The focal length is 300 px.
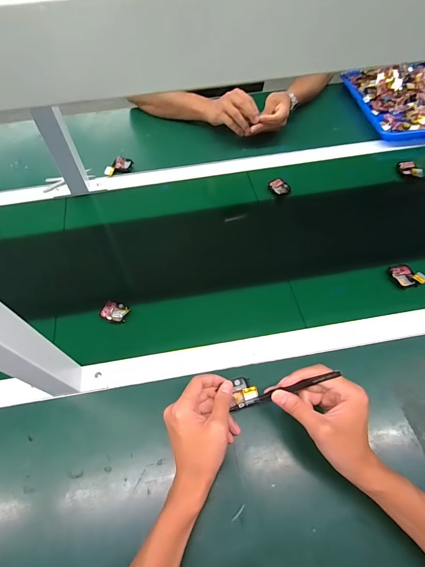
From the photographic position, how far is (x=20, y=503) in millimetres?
348

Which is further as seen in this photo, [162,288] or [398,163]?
[162,288]

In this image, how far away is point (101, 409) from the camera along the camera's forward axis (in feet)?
1.34

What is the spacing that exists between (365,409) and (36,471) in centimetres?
41.6

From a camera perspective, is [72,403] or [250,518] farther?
[72,403]

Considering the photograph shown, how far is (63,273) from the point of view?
30.13 inches

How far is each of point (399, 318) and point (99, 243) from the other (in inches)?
32.15

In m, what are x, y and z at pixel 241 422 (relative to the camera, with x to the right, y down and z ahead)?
(0.038, 0.187, 0.390)

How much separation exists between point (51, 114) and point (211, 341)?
530mm

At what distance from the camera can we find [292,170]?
2.590ft

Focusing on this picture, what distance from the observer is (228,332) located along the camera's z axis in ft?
2.19

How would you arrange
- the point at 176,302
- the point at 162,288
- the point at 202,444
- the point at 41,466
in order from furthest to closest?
1. the point at 162,288
2. the point at 176,302
3. the point at 41,466
4. the point at 202,444

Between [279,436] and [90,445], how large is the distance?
0.26 m

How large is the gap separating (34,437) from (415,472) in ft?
1.65

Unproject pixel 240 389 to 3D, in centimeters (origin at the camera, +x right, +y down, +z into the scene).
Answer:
(3.7, 14.5, 40.0)

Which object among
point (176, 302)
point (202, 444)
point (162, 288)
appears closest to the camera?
point (202, 444)

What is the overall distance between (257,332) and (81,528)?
447 mm

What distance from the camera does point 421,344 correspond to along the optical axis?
45.3 centimetres

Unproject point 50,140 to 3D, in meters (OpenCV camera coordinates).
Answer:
(-0.303, -0.265, 0.557)

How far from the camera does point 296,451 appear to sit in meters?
0.38

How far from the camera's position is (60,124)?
544 mm

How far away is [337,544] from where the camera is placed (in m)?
0.34

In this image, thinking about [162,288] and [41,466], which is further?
[162,288]
